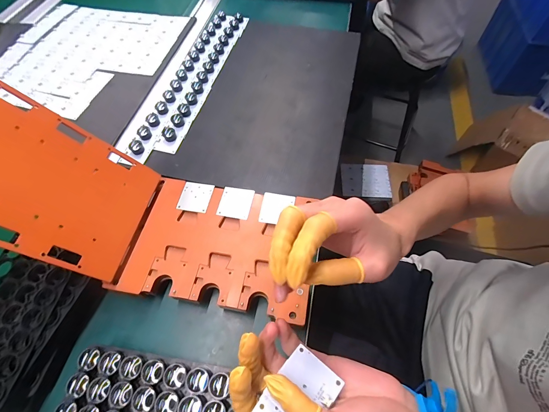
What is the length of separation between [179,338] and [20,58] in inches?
27.24

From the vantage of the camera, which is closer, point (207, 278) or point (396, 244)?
point (396, 244)

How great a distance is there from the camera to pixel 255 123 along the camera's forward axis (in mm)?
525

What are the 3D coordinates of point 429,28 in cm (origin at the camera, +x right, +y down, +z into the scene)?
(46.7, -53.7, 87.3)

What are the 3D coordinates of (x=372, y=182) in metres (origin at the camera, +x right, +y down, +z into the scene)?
(0.362, -0.088, 1.065)

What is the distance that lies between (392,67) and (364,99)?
49.1 centimetres

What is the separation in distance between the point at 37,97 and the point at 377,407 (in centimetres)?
73.8

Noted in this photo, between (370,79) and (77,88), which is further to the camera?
(370,79)

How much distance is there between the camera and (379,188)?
105.3 cm

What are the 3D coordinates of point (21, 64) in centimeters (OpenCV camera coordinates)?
(-53.4, -29.7, 60.8)

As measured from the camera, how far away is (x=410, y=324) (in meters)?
0.496

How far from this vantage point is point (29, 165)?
312 millimetres

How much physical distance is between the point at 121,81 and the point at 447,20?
0.924 meters

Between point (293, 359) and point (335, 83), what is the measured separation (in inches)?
19.91

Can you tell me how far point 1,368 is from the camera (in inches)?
11.58

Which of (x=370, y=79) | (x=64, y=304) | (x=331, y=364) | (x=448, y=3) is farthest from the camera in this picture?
(x=370, y=79)

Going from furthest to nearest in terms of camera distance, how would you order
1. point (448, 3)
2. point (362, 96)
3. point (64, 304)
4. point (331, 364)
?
point (362, 96) > point (448, 3) > point (64, 304) > point (331, 364)

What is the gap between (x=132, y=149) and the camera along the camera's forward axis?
48.4 centimetres

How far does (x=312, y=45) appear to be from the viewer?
624mm

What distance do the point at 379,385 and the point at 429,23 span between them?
39.41 inches

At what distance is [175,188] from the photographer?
42.0cm

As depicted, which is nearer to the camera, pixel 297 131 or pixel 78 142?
pixel 78 142

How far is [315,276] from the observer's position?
0.727 feet
